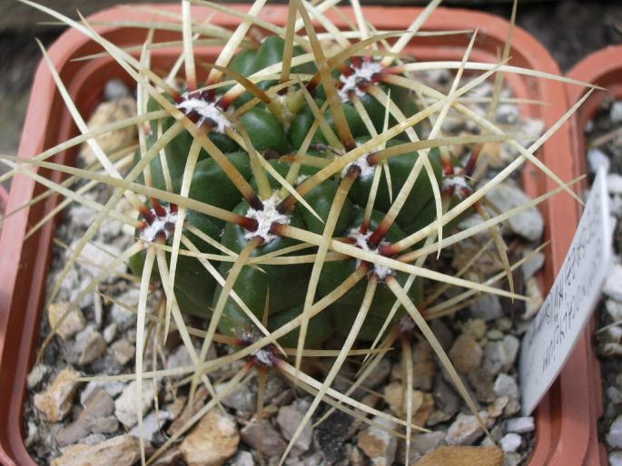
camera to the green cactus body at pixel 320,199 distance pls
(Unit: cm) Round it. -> 15 cm
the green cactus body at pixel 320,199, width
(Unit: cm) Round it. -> 4 cm
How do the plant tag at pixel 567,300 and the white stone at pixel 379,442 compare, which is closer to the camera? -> the plant tag
